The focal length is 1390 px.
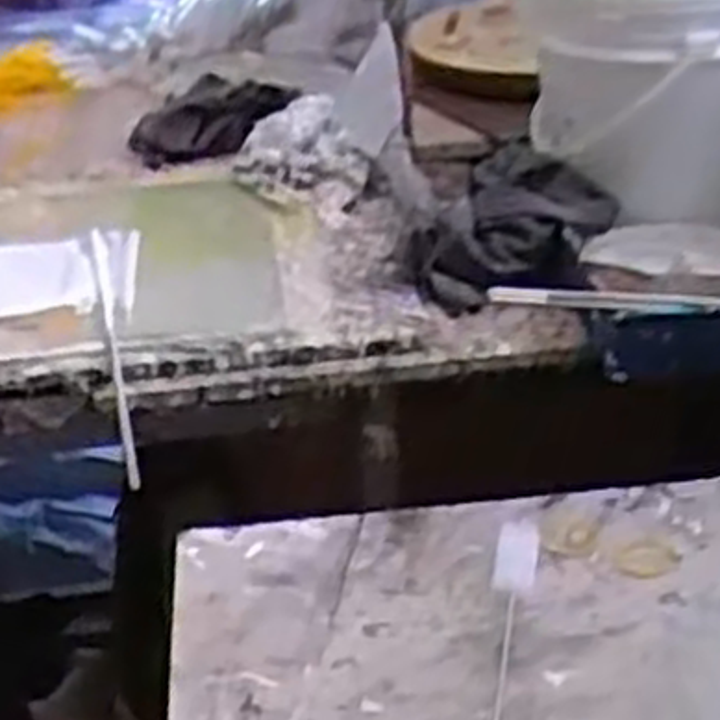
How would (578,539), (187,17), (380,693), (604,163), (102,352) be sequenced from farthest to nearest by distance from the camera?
(187,17), (604,163), (102,352), (578,539), (380,693)

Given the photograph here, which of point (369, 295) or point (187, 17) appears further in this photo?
point (187, 17)

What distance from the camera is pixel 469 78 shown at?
4.693ft

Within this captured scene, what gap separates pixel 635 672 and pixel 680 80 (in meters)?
0.54

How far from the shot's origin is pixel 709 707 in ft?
1.89

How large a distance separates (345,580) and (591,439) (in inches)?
25.29

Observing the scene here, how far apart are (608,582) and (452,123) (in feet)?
2.61

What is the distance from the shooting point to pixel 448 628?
2.081ft

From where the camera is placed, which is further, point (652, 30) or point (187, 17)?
point (187, 17)

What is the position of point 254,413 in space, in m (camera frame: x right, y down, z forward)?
(-0.073, 0.037, 0.955)

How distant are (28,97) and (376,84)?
2.088ft

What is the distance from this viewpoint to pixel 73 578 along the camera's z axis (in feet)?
6.10

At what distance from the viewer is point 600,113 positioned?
1041mm

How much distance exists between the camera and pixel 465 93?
1.44 metres

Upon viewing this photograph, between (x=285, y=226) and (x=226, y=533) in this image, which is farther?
(x=285, y=226)

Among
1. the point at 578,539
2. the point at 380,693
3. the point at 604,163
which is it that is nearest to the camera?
the point at 380,693

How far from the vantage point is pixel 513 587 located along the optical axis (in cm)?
65.2

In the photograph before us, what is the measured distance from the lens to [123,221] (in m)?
1.21

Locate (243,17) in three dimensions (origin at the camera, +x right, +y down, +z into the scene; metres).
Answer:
(-0.138, -0.401, 1.667)

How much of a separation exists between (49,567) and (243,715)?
1.34m

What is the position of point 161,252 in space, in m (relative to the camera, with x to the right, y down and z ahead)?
(-0.163, -0.088, 1.147)

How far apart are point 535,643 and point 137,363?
40.3 cm

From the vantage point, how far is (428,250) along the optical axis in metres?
1.02
